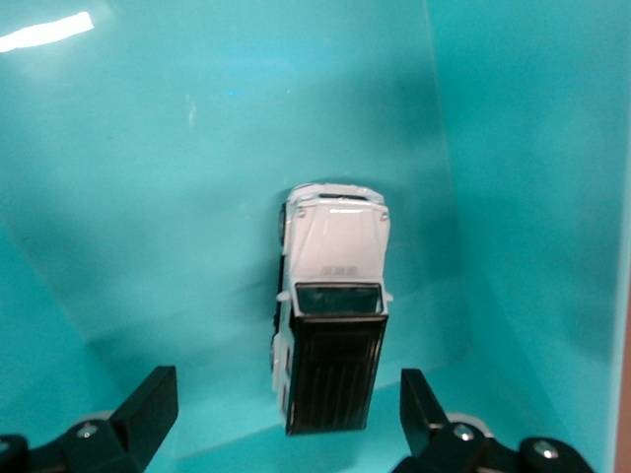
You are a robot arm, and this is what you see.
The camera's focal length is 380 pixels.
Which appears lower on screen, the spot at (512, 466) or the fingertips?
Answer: the spot at (512, 466)
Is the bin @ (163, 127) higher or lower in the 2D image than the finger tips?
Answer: higher
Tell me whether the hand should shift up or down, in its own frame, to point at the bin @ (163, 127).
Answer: up
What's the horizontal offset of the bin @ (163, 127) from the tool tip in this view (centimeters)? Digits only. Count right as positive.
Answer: -6.0
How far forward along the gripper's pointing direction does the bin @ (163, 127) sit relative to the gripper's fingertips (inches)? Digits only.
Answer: 0.9
